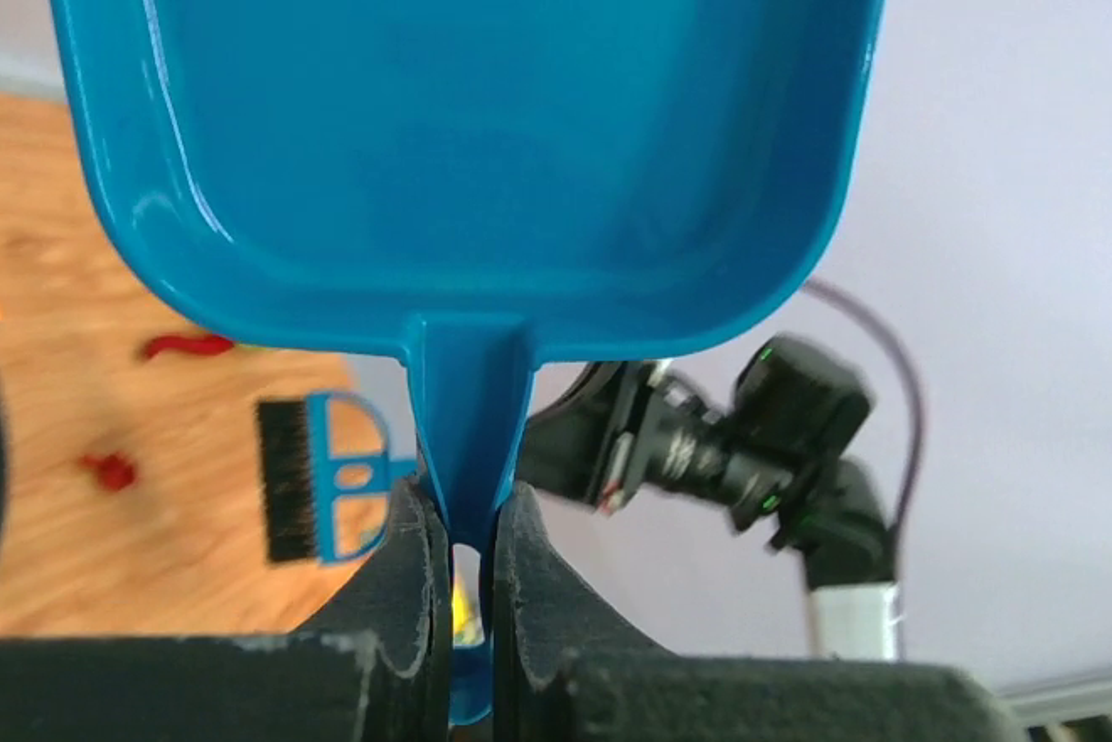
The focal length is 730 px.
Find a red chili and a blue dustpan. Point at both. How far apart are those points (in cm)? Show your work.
Red chili: pixel (182, 346), depth ≈ 70.3 cm
Blue dustpan: pixel (486, 186), depth ≈ 12.9 cm
Gap in the image plane ≈ 29.1 cm
Depth gap = 70.3 − 12.9 = 57.4 cm
Total distance = √(gap in the image plane² + depth gap²) = √(29.1² + 57.4²) = 64.4 cm
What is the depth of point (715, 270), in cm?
13.0
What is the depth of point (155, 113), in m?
0.120
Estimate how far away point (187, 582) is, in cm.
61.8
